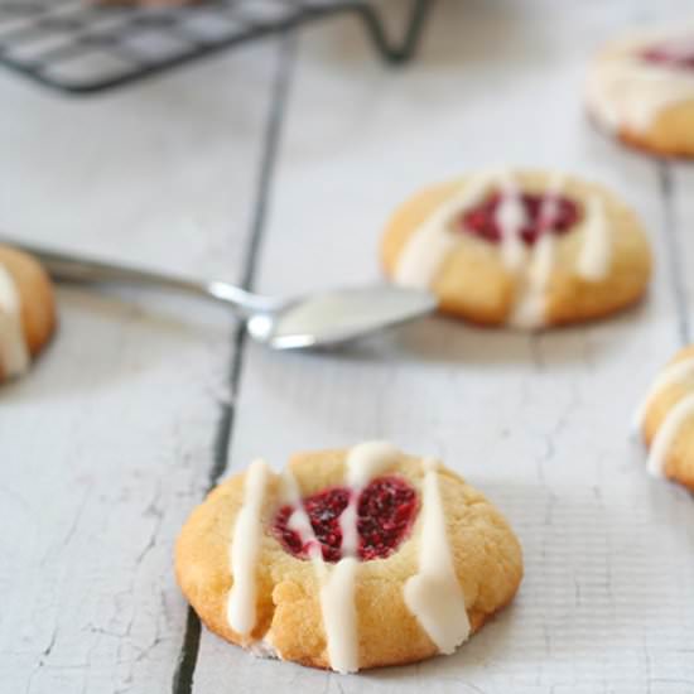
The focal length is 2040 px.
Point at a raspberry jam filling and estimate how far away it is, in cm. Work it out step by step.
Position in the image: (371, 520)
Edges: (275, 535), (417, 507)
Apparent span = sqrt((417 - 275)^2 + (535 - 507)^2) = 145 px
Actual span ≈ 2.3 cm
Distance = focal length * actual span / apparent span = 2040 * 2.3 / 145 = 32.4 cm
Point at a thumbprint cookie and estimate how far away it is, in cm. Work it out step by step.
Position in the image: (347, 558)
Edges: (176, 560), (521, 558)
Apparent span = sqrt((521 - 176)^2 + (560 - 558)^2) = 345 px
Actual span ≈ 5.5 cm
Distance = focal length * actual span / apparent span = 2040 * 5.5 / 345 = 32.5 cm
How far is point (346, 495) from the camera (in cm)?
33.5
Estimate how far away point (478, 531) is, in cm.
32.7
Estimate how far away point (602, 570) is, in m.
0.33
